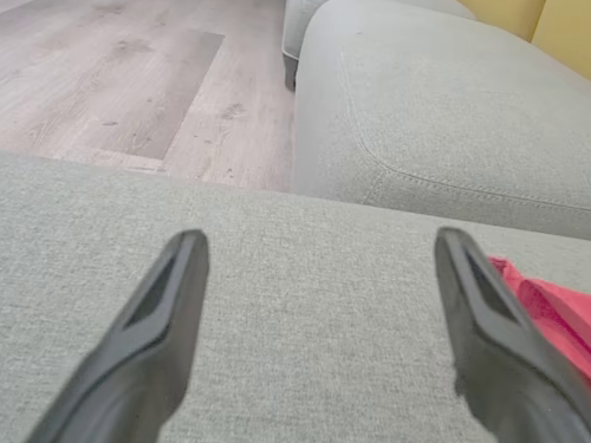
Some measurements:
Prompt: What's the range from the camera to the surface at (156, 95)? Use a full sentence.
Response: The estimated depth of the surface at (156, 95) from the camera is 1.54 meters.

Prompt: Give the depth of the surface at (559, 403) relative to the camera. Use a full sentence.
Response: By my estimate, the surface at (559, 403) is 0.07 meters from the camera.

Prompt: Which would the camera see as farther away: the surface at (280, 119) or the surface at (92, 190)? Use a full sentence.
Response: Of the two, the surface at (280, 119) and the surface at (92, 190), the farther is the surface at (280, 119).

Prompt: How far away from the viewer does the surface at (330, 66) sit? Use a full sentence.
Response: The camera is separated from the surface at (330, 66) by 0.93 meters.

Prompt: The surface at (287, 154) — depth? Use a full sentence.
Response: Along the camera's viewing axis, the surface at (287, 154) is 1.38 meters out.

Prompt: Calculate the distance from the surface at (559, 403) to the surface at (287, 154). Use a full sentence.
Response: The vector from the surface at (559, 403) to the surface at (287, 154) has a length of 1.32 meters.

